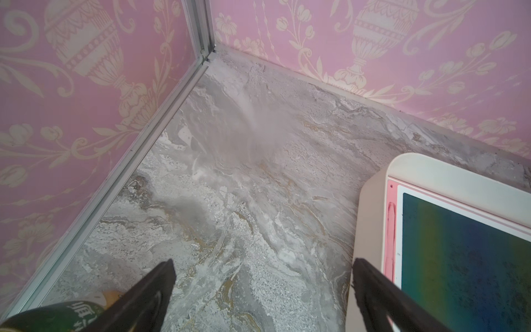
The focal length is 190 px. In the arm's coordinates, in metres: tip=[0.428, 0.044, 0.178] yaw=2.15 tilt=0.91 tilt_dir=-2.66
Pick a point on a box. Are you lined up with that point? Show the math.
Box: at (371, 201)
Going straight down, the gripper lands at: (248, 260)
Error right in the image ≈ 0.158 m
Error up in the image ≈ 0.065 m
Image right, in the arm's axes = (cos(yaw), sin(yaw)) = (cos(2.15), sin(2.15)) = (-0.547, 0.837)
Image up, in the arm's axes = (-sin(yaw), cos(yaw)) = (-0.837, -0.547)
Move = error right * image right + error up * image up = 0.158 * (-0.547, 0.837) + 0.065 * (-0.837, -0.547) = (-0.141, 0.097) m
New position = tip + move = (0.428, 0.044) + (-0.141, 0.097) = (0.287, 0.141) m
Length of the move = sqrt((-0.141)^2 + 0.097^2) = 0.171 m
Lined up (within 0.02 m)? 0.171 >= 0.02, so no
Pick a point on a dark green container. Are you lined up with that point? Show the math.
Dark green container: at (57, 316)
Going straight down, the gripper lands at: (248, 260)
Error right in the image ≈ -0.140 m
Error up in the image ≈ -0.031 m
Image right, in the arm's axes = (cos(yaw), sin(yaw)) = (cos(2.15), sin(2.15)) = (-0.547, 0.837)
Image up, in the arm's axes = (-sin(yaw), cos(yaw)) = (-0.837, -0.547)
Move = error right * image right + error up * image up = -0.140 * (-0.547, 0.837) + (-0.031) * (-0.837, -0.547) = (0.103, -0.100) m
New position = tip + move = (0.428, 0.044) + (0.103, -0.100) = (0.531, -0.056) m
Length of the move = sqrt(0.103^2 + (-0.100)^2) = 0.144 m
Lined up (within 0.02 m)? 0.144 >= 0.02, so no
